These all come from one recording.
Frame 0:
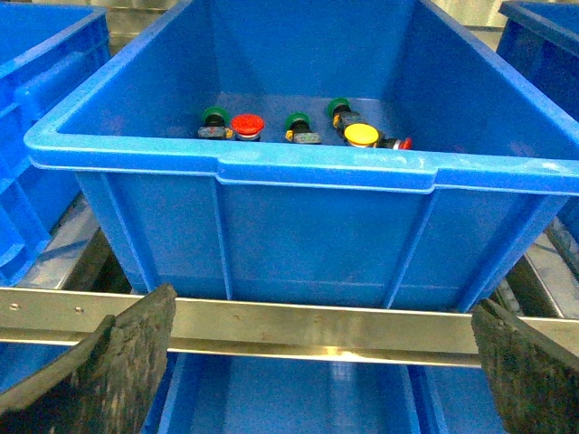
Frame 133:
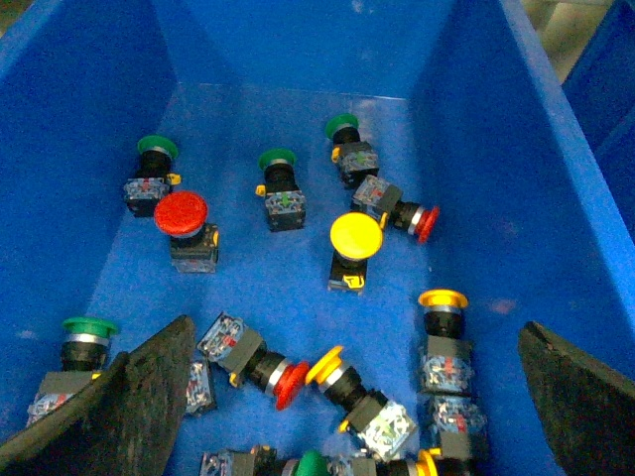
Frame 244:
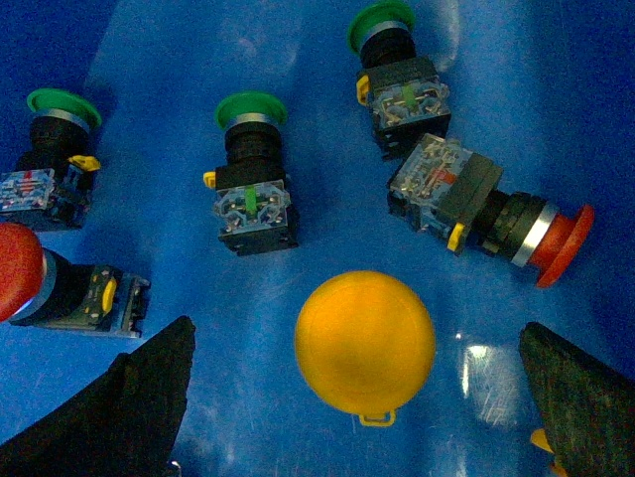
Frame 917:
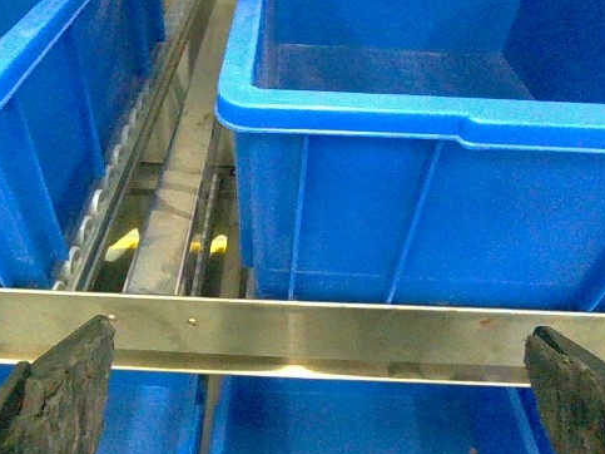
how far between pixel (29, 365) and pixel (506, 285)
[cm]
Around 30.1 centimetres.
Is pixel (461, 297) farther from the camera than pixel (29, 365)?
Yes.
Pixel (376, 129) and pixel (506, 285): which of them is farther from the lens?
Pixel (506, 285).
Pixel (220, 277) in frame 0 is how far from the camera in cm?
Around 28.7 centimetres.
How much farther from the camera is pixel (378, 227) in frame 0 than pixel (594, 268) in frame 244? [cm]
6.6 centimetres.
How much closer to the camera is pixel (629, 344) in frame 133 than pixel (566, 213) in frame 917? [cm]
12.0 centimetres.
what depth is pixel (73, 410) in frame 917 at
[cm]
Around 8.1 centimetres.
